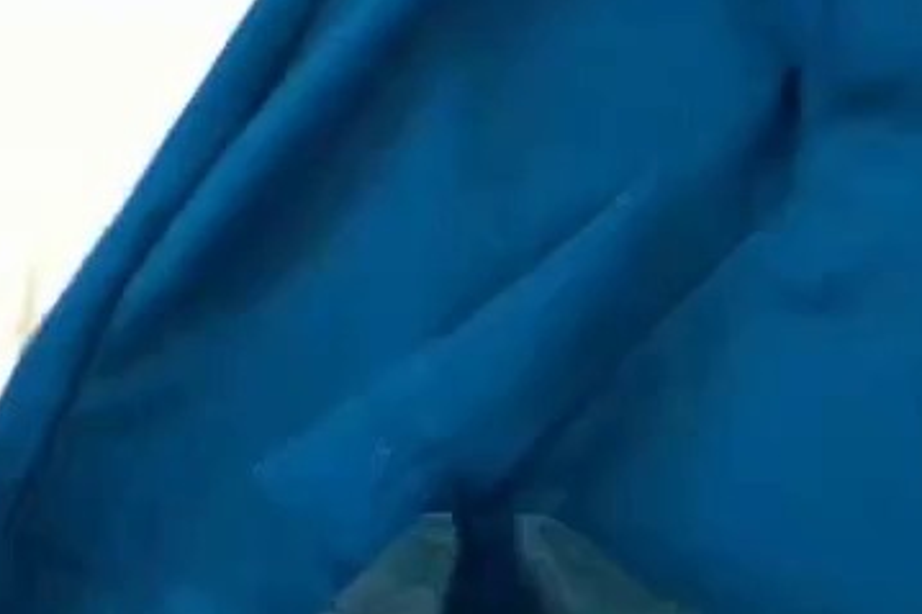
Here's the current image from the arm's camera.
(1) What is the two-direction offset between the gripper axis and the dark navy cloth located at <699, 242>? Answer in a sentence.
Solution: In the gripper frame, pointing the fingers straight at the dark navy cloth located at <699, 242> calls for a shift of 0.031 metres to the right and 0.038 metres up.
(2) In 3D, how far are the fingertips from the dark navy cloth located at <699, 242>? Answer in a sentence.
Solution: The distance separating the dark navy cloth located at <699, 242> from the fingertips is 0.054 metres.
